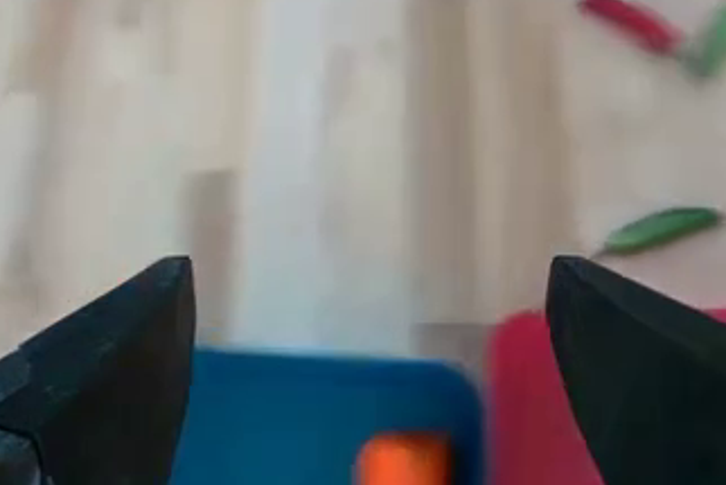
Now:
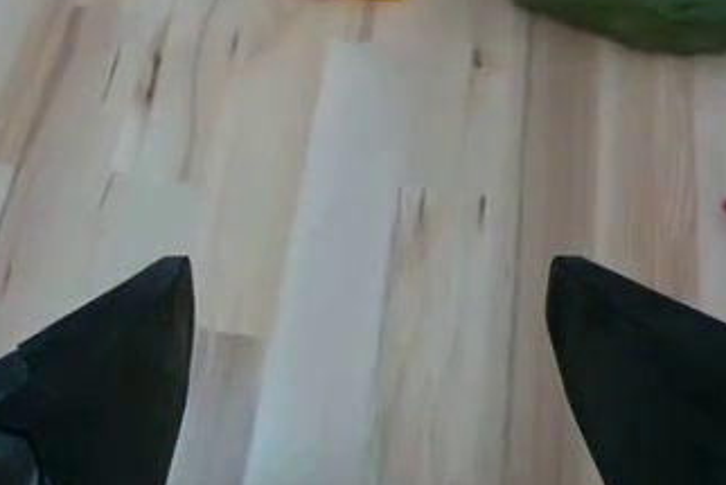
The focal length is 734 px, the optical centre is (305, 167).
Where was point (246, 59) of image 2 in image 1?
out of view
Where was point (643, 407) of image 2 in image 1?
on the gripper
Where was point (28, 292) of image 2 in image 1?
[66, 175]
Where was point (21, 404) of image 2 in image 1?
on the gripper
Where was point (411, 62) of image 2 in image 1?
out of view
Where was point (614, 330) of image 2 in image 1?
on the gripper
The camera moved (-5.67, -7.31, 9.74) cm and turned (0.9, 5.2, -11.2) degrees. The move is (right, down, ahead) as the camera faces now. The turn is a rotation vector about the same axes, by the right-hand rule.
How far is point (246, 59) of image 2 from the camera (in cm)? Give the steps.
In image 1: out of view, so can't triangulate
Estimated depth: about 35.6 cm
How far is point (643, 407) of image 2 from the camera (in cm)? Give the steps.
In image 1: it moves with the camera, so can't triangulate
Estimated depth: about 8.1 cm
